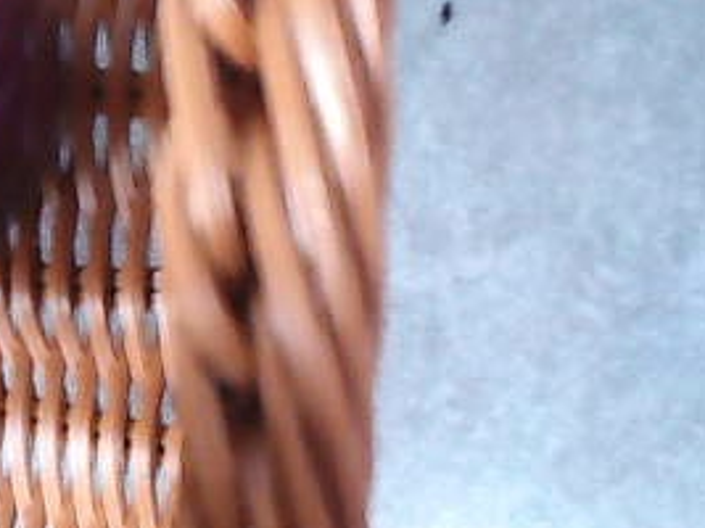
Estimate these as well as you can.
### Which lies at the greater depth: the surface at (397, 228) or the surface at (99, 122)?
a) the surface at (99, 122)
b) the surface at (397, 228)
b

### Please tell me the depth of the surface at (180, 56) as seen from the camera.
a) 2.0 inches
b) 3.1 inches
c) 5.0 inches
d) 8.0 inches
b

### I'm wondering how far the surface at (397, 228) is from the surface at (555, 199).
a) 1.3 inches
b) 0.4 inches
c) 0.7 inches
a

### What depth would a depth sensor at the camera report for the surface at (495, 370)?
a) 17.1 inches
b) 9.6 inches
b

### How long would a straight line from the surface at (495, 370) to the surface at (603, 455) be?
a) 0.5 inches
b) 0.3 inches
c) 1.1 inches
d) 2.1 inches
c

